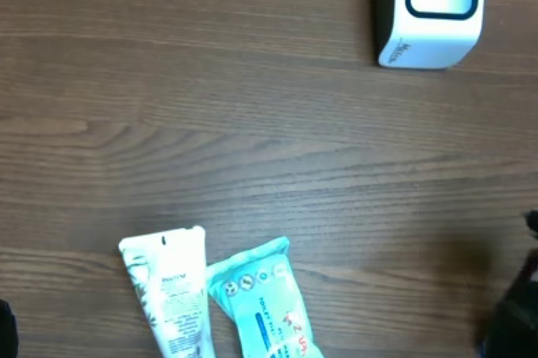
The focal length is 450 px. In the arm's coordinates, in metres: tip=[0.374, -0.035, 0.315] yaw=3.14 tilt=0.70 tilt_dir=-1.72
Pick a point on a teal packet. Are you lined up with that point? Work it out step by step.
Teal packet: at (252, 285)
Going straight down, the gripper lands at: (199, 288)
Gap right in the image ≈ 0.046 m
Gap up in the image ≈ 0.003 m
Image right, in the arm's axes = (cos(yaw), sin(yaw)) = (cos(3.14), sin(3.14)) = (-1.000, 0.002)
Image up, in the arm's axes = (-sin(yaw), cos(yaw)) = (-0.002, -1.000)
Move = gap right · image right + gap up · image up = 0.046 · (-1.000, 0.002) + 0.003 · (-0.002, -1.000) = (-0.046, -0.003) m
New position = tip + move = (0.374, -0.035) + (-0.046, -0.003) = (0.328, -0.038) m
Distance to move = √((-0.046)² + (-0.003)²) = 0.046 m
Lined up (within 0.02 m)? 0.046 ≥ 0.02, so no
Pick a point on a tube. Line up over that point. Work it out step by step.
Tube: at (163, 256)
Going straight down, the gripper lands at: (199, 288)
Gap right in the image ≈ -0.030 m
Gap up in the image ≈ 0.027 m
Image right, in the arm's axes = (cos(yaw), sin(yaw)) = (cos(3.14), sin(3.14)) = (-1.000, 0.002)
Image up, in the arm's axes = (-sin(yaw), cos(yaw)) = (-0.002, -1.000)
Move = gap right · image right + gap up · image up = -0.030 · (-1.000, 0.002) + 0.027 · (-0.002, -1.000) = (0.030, -0.027) m
New position = tip + move = (0.374, -0.035) + (0.030, -0.027) = (0.404, -0.062) m
Distance to move = √(0.030² + (-0.027)²) = 0.040 m
Lined up to begin with (within 0.02 m)? 0.040 ≥ 0.02, so no
